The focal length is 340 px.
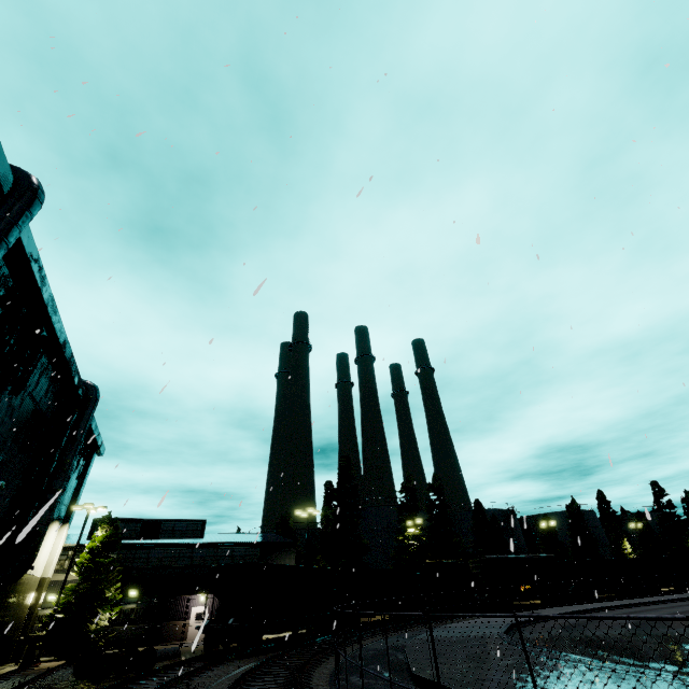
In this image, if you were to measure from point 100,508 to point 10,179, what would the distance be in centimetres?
2775

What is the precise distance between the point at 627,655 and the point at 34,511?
3072 centimetres

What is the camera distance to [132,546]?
32.8m

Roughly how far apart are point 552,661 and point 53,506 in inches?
1051

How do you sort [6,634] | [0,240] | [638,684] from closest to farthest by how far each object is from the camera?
1. [638,684]
2. [0,240]
3. [6,634]

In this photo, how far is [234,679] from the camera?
43.8ft

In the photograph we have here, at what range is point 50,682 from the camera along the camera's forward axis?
16.1 m

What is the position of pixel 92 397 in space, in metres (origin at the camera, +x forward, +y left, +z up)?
(25.00, 18.32, -3.87)

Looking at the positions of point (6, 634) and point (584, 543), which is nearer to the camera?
point (6, 634)

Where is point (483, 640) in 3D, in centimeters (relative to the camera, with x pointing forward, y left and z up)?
(1842, -746, -1580)

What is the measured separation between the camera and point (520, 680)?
33.1ft

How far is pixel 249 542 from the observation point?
3653cm

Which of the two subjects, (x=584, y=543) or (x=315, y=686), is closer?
(x=315, y=686)

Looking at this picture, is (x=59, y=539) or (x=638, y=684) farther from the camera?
(x=59, y=539)

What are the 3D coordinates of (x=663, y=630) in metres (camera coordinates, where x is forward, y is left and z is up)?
(19.38, -17.95, -16.08)

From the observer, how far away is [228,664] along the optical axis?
55.1 feet

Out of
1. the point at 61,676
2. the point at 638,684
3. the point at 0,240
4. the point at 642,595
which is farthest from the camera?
the point at 642,595

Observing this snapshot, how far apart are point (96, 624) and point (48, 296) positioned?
1043 inches

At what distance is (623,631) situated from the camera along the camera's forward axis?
65.7 feet

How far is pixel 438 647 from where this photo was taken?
17.0 meters

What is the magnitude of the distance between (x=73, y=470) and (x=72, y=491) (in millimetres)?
2384

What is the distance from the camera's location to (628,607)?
33.3 meters

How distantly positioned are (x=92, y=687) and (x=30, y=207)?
19678mm
